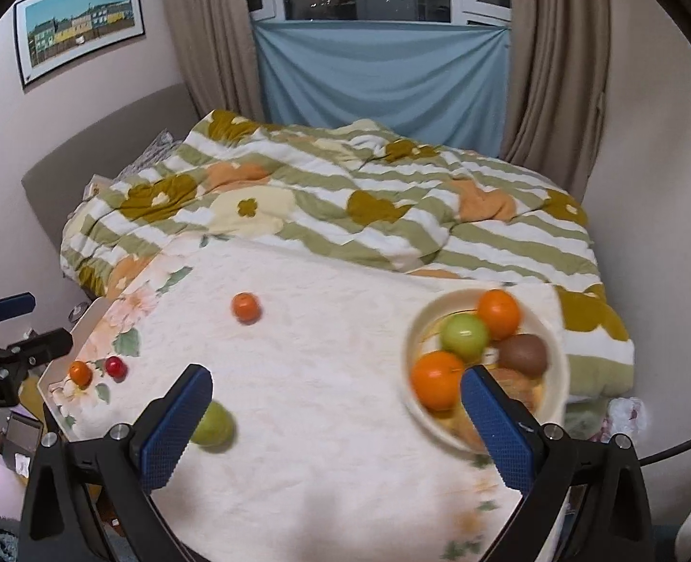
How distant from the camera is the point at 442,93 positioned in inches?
46.31

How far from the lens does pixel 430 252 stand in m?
0.682

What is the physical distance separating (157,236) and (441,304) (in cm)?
90.4

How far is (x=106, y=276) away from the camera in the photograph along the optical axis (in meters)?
0.748

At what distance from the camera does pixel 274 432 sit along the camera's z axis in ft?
0.864

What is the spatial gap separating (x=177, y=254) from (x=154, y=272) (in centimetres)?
5.4

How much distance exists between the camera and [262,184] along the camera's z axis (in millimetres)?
920

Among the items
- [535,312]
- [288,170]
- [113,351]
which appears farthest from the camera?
[288,170]

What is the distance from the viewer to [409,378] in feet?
0.871

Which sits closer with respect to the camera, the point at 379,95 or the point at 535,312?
the point at 535,312

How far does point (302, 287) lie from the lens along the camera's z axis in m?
0.397

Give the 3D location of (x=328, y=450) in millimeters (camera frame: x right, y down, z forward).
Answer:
(-15, 163, 251)

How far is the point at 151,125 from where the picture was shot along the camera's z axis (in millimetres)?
1145

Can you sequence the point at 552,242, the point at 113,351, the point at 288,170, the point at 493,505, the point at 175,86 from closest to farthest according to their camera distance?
the point at 493,505, the point at 113,351, the point at 552,242, the point at 288,170, the point at 175,86

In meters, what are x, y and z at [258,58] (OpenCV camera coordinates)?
(-0.478, -1.265, 1.261)

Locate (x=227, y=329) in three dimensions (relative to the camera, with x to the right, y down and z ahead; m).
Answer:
(-0.150, 0.062, 0.353)

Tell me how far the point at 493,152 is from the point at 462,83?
1.300 feet

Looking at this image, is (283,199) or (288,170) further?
(288,170)

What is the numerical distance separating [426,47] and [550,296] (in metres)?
1.312

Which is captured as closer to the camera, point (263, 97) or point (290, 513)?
point (290, 513)

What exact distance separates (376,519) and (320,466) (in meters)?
0.076

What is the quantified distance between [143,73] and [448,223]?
66.89 inches

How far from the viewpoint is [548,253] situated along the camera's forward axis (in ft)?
2.198
